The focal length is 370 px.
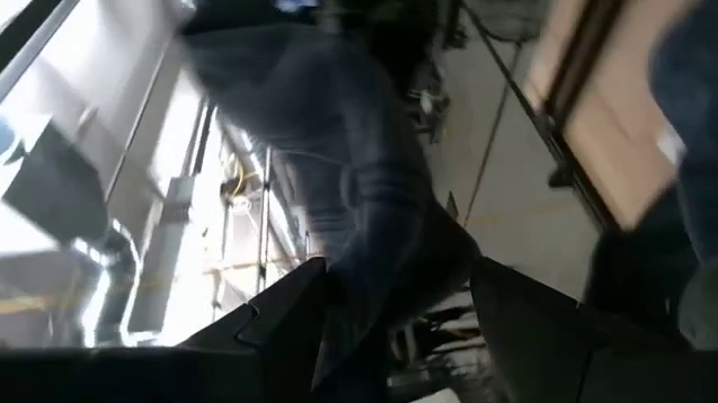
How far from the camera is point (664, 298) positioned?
43.5 centimetres

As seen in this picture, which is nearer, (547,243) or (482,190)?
(547,243)

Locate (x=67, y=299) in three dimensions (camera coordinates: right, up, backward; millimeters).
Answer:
(-1678, -567, -2087)

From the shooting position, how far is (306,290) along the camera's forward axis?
0.268 ft

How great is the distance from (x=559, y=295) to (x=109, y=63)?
3683mm

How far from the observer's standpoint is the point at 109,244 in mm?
2057

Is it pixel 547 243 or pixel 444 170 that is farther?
pixel 444 170

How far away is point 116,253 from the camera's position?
7.030 ft

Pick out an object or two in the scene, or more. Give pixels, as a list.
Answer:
- grey-green hat (387, 263)

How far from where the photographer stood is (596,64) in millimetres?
625

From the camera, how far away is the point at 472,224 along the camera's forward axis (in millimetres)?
3951

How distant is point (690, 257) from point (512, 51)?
8.850 ft

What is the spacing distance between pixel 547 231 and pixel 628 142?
2.098m

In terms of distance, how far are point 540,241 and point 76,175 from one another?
9.359ft

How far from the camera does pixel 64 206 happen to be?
1771mm

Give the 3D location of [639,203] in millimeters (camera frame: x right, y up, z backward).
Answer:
(441, -3, -563)

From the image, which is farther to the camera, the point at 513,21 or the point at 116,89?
the point at 116,89

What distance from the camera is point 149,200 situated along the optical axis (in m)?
3.163
